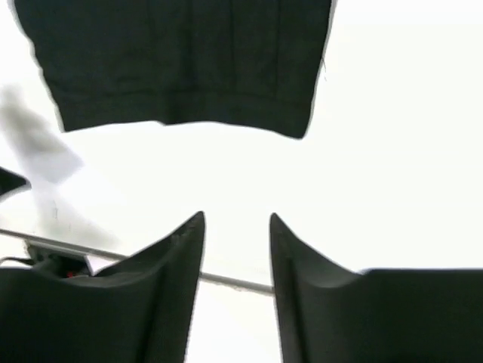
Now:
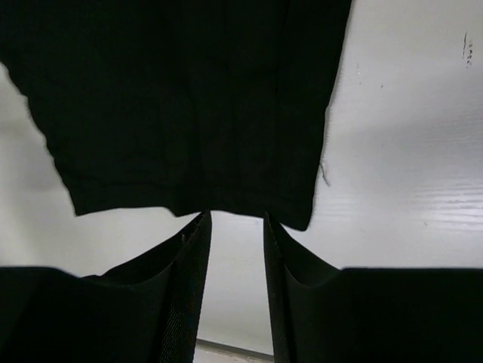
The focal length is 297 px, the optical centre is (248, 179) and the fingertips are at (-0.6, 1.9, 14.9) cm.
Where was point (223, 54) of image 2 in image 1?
out of view
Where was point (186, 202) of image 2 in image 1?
[178, 112]
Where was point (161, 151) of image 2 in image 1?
[153, 52]
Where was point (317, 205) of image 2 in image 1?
[315, 106]
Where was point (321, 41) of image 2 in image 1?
out of view
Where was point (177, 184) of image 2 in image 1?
[169, 91]
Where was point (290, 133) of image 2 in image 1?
[292, 22]
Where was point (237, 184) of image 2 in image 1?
[232, 88]
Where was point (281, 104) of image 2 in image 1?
out of view
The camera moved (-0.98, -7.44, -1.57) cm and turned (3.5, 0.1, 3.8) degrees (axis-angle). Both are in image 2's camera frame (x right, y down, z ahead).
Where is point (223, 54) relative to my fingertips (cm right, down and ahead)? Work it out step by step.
Match in image 1: out of view, so can't triangulate
Depth ~ 25.9 cm
Right of the camera = (x - centre x) * depth / focal length = (223 - 248) * 25.9 / 297 = -2.2 cm
Down from the camera = (y - centre y) * depth / focal length = (54 - 179) * 25.9 / 297 = -10.9 cm
Offset = (right, down, depth) - fingertips = (-2.2, -10.9, 25.9) - (-0.6, 1.9, 14.9) = (-1.6, -12.8, 11.0) cm
Between the fingers? no
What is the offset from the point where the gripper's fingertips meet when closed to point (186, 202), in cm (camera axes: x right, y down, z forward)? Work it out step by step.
Match in image 1: (178, 112)
Lens distortion: small
Corrected for the turn = (178, 112) rotated by (-3.5, -0.1, -3.8) degrees = (175, 136)
Shift in y = 136 - 202 = -66 px
Pixels from centre = 136 - 179 = -43 px
Depth = (focal length * move down - pixels from centre * move ahead) / shift = (297 * (-7.44) - (-43) * (-1.57)) / (-66) = (-2209.68 - 67.51) / (-66) = -2277.19 / (-66) = 34.5 cm
Right of the camera = (x - centre x) * depth / focal length = (186 - 248) * 34.5 / 297 = -7.2 cm
Down from the camera = (y - centre y) * depth / focal length = (202 - 179) * 34.5 / 297 = 2.7 cm
Offset = (right, down, depth) - fingertips = (-7.2, 2.7, 34.5) - (-0.6, 1.9, 14.9) = (-6.6, 0.8, 19.6) cm
Between the fingers? no
